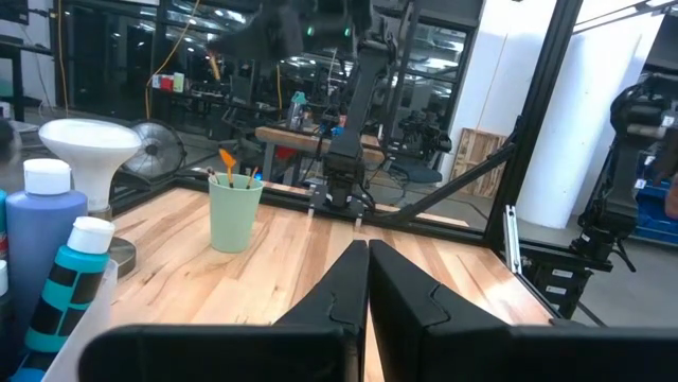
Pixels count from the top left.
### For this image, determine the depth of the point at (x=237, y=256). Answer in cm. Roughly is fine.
52 cm

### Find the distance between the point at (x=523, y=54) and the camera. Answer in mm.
4192 mm

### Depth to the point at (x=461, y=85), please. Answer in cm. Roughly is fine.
442 cm

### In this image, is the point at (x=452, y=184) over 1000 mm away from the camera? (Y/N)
N

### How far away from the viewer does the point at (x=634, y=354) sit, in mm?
35 mm

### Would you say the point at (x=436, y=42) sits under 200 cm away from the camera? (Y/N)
N

